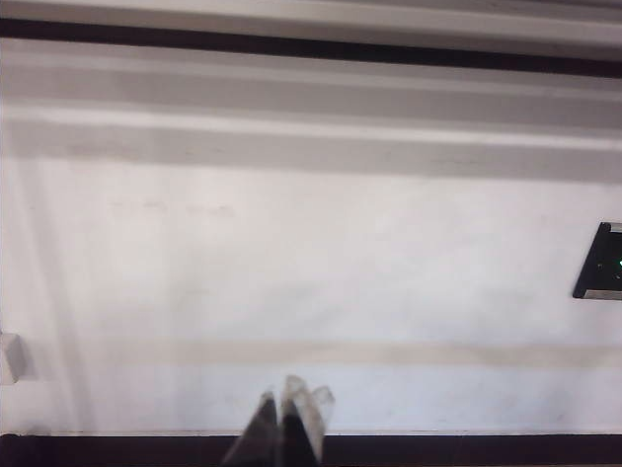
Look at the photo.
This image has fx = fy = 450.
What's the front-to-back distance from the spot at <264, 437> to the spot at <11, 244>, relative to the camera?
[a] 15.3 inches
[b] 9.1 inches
[a] 15.3 inches

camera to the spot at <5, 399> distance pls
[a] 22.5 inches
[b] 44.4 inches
[a] 22.5 inches

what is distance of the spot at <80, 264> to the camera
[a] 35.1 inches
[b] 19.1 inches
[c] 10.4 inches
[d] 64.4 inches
[b] 19.1 inches

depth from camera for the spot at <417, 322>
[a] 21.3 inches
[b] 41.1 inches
[a] 21.3 inches

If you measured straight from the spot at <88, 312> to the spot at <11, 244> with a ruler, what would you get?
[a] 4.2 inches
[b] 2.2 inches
[a] 4.2 inches

